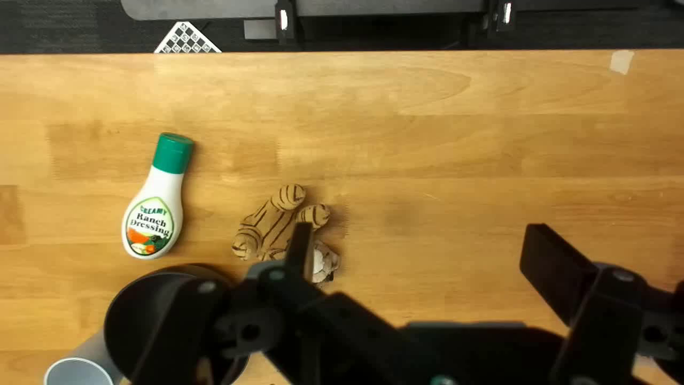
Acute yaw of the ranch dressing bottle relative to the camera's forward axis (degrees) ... 29
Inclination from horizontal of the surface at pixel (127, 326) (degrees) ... 67
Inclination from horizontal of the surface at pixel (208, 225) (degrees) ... 0
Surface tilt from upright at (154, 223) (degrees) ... 79
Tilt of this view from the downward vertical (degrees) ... 14
